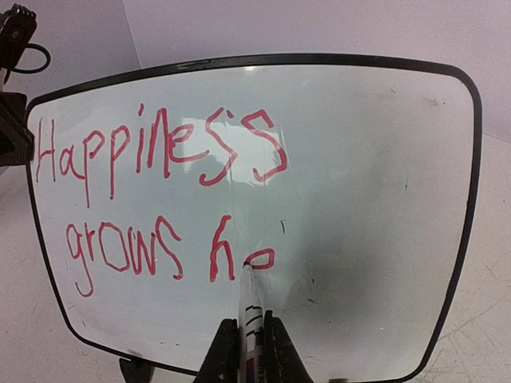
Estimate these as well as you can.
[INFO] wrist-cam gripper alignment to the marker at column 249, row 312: 0.2cm to the left, 0.6cm up
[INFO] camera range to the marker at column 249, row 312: 9.5cm
